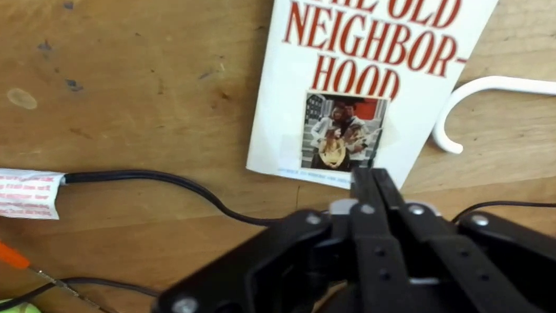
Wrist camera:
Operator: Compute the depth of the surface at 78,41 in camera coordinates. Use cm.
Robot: 22.6
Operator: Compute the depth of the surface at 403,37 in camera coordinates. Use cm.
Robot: 19.5
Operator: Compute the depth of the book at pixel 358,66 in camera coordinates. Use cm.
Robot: 20.7
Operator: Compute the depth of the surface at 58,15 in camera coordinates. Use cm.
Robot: 21.6
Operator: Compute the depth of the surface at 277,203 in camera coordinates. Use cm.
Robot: 29.9
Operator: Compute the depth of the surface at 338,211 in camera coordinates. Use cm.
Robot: 13.6
